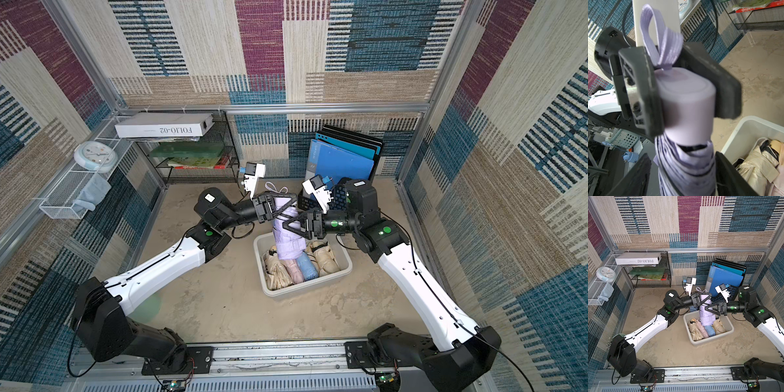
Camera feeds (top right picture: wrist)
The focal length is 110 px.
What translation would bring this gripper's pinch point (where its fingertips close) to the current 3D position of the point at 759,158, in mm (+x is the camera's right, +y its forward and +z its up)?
(185, 184, -89)

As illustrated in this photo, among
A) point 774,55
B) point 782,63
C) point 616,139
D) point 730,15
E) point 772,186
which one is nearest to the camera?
point 772,186

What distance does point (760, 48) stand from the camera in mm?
583

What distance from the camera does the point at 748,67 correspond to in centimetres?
56.9

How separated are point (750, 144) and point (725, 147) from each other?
9.4 centimetres

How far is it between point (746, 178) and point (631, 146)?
3.079 feet

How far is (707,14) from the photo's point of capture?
66.3 cm

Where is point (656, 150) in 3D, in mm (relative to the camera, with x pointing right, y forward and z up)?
(-23, 83, -37)

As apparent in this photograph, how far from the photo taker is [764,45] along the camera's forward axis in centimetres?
57.3

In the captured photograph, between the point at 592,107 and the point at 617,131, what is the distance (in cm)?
68.8

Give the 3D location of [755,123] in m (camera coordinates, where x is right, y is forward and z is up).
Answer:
(0.175, 0.284, -0.059)

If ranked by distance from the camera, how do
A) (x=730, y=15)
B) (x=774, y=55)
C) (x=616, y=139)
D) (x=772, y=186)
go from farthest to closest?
(x=616, y=139) → (x=730, y=15) → (x=774, y=55) → (x=772, y=186)

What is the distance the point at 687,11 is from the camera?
530 mm

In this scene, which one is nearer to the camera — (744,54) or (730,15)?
(744,54)

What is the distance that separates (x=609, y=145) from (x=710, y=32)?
107.3 cm

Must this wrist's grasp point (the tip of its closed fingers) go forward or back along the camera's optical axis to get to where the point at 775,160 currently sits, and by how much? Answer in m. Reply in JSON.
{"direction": "forward", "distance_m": 0.177}

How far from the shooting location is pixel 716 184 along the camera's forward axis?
81mm

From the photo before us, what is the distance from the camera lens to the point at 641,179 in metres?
0.07

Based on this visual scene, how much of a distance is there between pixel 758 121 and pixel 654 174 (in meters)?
0.62

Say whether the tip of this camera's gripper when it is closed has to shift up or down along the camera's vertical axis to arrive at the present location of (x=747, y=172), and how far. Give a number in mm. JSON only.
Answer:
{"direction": "down", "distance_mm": 116}

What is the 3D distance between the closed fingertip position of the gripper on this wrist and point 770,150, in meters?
0.29

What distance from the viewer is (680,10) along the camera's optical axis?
1.730ft

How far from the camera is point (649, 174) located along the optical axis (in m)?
0.08

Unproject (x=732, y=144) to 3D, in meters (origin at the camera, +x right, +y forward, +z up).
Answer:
(0.120, 0.294, -0.113)

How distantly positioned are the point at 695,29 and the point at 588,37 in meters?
0.57

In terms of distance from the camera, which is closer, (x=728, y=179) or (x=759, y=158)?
(x=728, y=179)

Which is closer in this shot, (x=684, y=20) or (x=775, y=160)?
(x=775, y=160)
